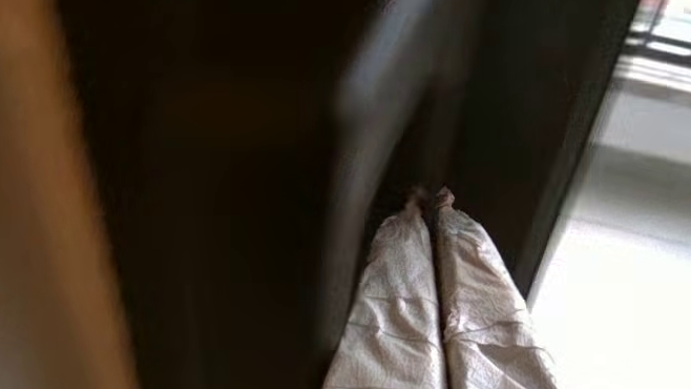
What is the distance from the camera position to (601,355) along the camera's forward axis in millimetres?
1395

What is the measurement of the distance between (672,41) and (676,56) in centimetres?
4.3

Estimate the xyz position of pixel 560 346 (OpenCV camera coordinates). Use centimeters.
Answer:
(45.5, 32.3, 140.0)

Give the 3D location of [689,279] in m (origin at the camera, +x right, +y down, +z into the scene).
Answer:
(0.817, 0.201, 1.572)

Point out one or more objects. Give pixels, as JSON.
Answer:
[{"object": "blurred grey lever handle", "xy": [395, 79]}]

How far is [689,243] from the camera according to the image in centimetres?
166.6

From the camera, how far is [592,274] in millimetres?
1570

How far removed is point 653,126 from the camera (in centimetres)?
179.5

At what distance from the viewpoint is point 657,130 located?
1797mm

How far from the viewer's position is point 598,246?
164.6 centimetres

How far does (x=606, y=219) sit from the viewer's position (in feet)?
5.650

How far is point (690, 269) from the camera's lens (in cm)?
159.6
